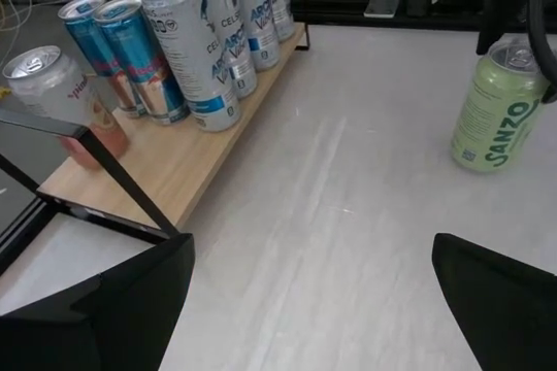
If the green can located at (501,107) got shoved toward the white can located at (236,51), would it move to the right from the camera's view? No
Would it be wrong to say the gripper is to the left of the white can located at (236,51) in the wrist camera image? Yes
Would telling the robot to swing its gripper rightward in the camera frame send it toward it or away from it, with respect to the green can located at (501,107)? Toward it
